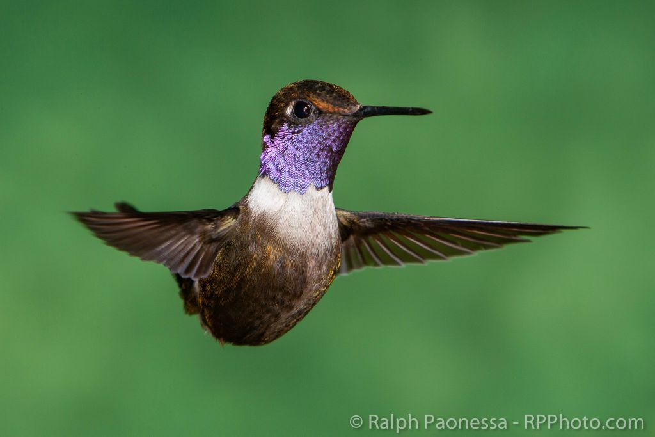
the hummingbird at pixel [292, 225] depth estimate (cm): 26.2
